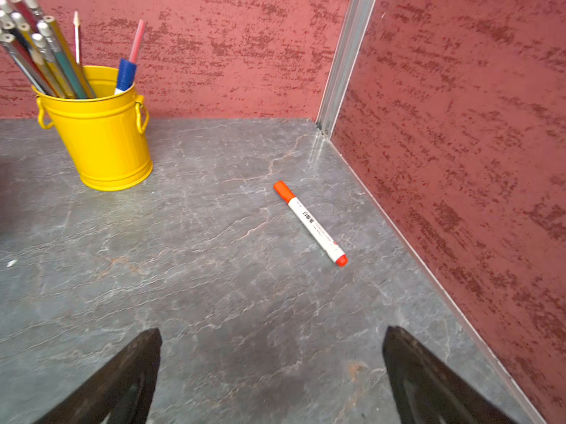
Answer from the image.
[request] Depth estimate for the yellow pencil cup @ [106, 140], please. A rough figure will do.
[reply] The depth is 26 cm.
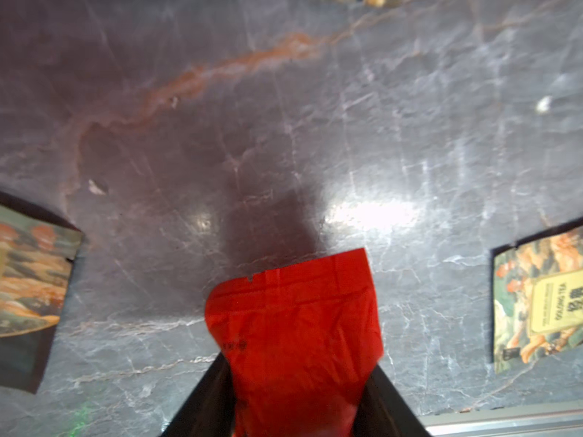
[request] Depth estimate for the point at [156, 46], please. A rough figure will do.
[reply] The depth is 7 cm.
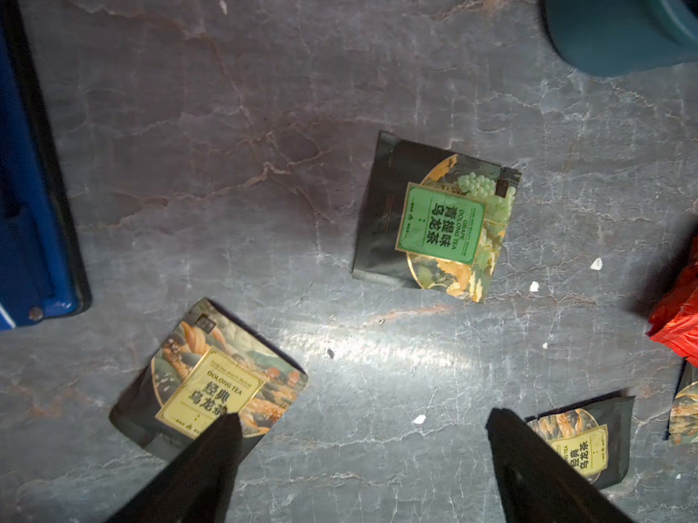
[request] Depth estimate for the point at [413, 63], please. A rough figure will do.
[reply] The depth is 16 cm.
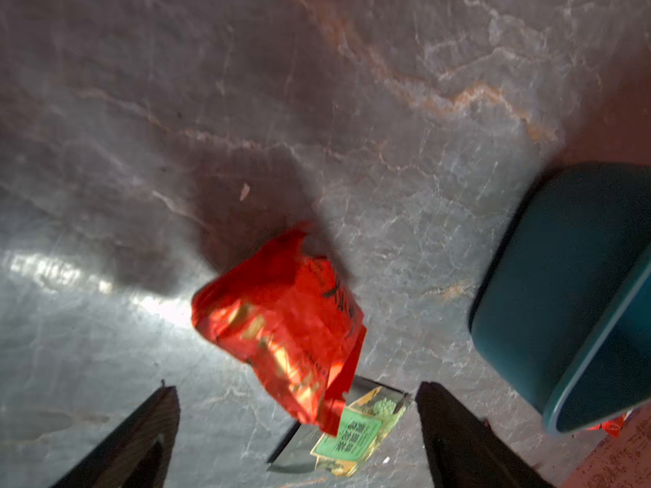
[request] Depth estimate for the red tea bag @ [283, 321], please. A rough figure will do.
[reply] The depth is 9 cm.
